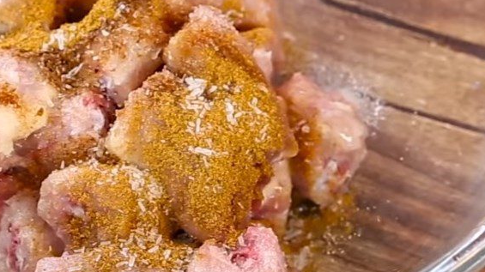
How wide is the raw meat chunk at x=205, y=127, so I know how far to open the claw, in m? A rough figure will do. Digits only.
Answer:
0.05
What's the 3D distance the raw meat chunk at x=205, y=127 to the pink raw meat at x=8, y=116, in m? A rough figure will do. Digits only.
Answer:
0.06
What's the depth to the pink raw meat at x=8, y=116, in m? A rough figure will do. Digits only.
Answer:
0.43
